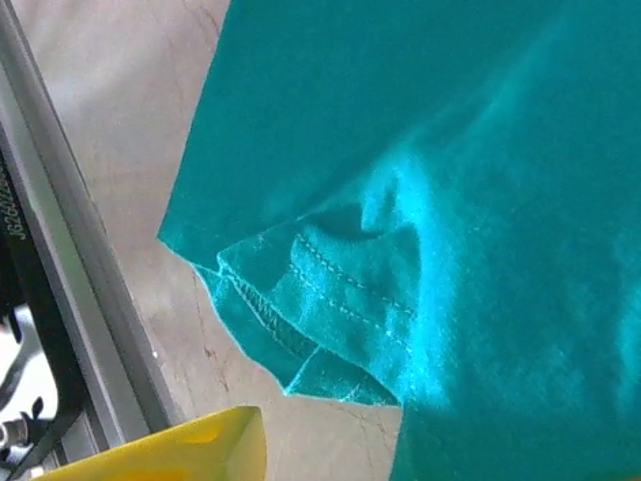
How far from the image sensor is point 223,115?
15.0 cm

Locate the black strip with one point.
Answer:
(4, 198)

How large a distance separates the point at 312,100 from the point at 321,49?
12 millimetres

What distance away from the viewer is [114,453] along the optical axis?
76mm

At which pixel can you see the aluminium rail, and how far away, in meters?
(52, 217), 0.220 meters

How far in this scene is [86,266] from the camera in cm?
20.6

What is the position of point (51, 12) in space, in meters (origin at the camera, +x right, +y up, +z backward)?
(-0.111, 0.094, -0.227)

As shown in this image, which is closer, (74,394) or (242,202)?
(242,202)

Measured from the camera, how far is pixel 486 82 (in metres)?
0.102

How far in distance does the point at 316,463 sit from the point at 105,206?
12.0cm

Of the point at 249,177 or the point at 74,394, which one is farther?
the point at 74,394

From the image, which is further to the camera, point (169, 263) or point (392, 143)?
point (169, 263)

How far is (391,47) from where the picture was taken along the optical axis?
119mm

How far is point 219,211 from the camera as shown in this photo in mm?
150

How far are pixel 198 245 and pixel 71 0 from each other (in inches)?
5.17

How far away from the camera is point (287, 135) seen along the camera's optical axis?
0.450 ft

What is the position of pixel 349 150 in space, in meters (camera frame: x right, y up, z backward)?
(0.007, 0.021, -0.125)

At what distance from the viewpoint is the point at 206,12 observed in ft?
0.537

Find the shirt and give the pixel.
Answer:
[502, 149]

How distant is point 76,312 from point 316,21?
13.6 cm
